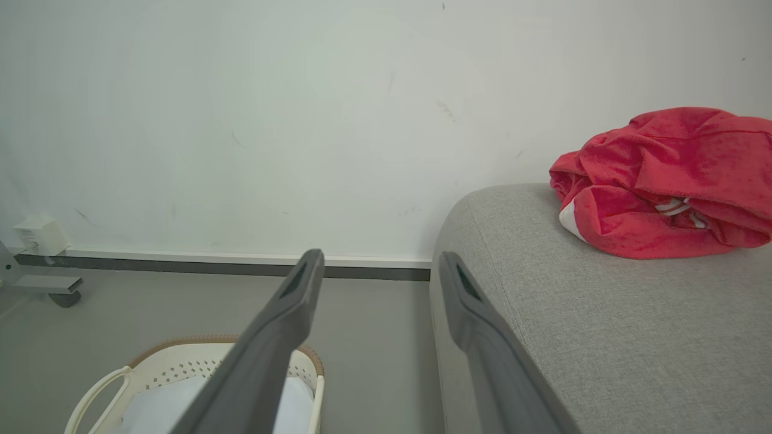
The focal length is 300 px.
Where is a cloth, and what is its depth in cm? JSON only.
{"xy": [663, 185], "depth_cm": 26.6}
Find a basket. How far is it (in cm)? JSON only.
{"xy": [186, 357], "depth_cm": 46.5}
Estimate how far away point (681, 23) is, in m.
0.449
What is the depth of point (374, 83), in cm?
53.6
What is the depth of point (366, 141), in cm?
59.5
